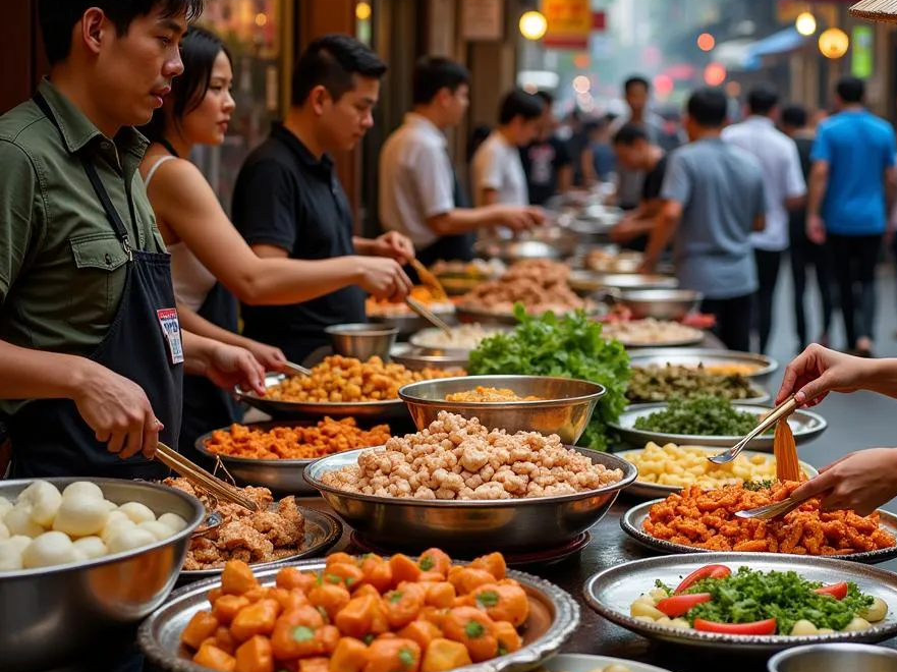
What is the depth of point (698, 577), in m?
2.656
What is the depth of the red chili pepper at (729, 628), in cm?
236.5
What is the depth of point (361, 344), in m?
4.684
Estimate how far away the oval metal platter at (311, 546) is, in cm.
299.6
